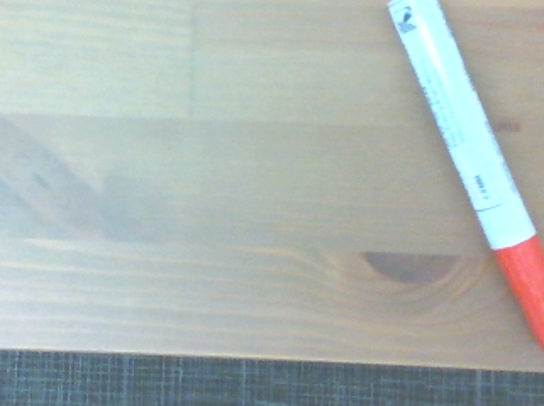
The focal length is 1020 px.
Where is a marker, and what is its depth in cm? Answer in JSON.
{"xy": [482, 163], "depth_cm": 34.8}
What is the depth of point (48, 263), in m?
0.366
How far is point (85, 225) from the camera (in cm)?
36.6
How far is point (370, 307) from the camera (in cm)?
36.2
